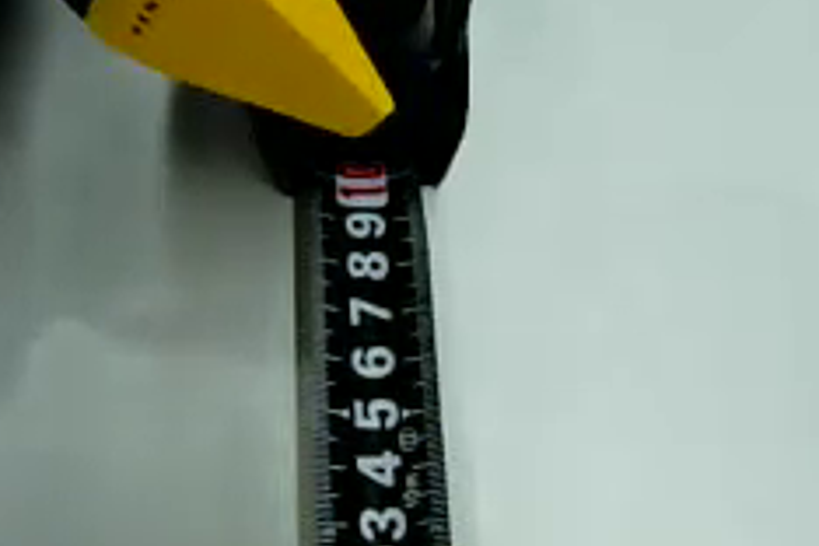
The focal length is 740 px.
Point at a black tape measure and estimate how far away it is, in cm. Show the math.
Pixel: (379, 537)
Endpoints: (312, 441), (438, 432)
Size in pixels = sqrt((438 - 312)**2 + (441 - 432)**2) = 126 px
True size ~ 2.1 cm
Distance = focal length * true size / size in pixels = 740 * 2.1 / 126 = 12.3 cm
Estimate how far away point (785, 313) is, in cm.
15.1
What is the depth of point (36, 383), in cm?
14.8
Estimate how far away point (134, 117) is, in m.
0.175
